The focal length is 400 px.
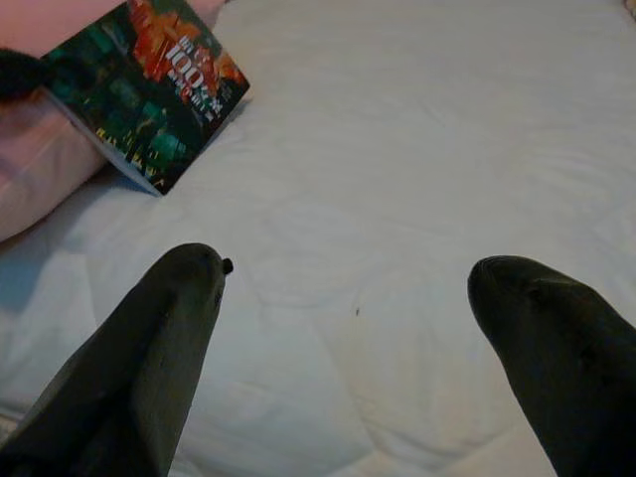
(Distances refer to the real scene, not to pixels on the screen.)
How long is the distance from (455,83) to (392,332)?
13.94 inches

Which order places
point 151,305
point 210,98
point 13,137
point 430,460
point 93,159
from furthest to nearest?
point 210,98 → point 93,159 → point 13,137 → point 430,460 → point 151,305

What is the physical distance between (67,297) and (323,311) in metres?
0.194

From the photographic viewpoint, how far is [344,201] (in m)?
0.338

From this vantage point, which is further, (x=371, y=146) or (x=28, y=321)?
(x=371, y=146)

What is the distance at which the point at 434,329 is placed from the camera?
25.3cm

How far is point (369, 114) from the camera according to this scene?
0.440 m

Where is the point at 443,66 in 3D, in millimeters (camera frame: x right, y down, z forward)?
(163, -221, 524)

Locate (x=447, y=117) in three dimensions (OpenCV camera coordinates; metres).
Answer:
(0.136, -0.125, 0.425)

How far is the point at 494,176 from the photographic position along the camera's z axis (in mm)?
349

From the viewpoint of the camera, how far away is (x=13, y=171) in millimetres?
278

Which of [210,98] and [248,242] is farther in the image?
[210,98]

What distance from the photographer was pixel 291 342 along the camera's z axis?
0.845ft

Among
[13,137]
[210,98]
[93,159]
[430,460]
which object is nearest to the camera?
[430,460]

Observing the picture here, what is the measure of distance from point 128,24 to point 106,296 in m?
0.240

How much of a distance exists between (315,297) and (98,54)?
0.270m

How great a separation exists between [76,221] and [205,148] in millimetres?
136

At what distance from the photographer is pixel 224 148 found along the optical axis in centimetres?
40.6

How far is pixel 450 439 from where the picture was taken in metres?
0.222

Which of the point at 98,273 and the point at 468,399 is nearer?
the point at 468,399

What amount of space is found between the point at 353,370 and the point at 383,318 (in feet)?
0.125

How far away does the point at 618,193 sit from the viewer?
32.2cm

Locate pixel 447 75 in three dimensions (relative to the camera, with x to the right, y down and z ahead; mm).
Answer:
(162, -201, 503)
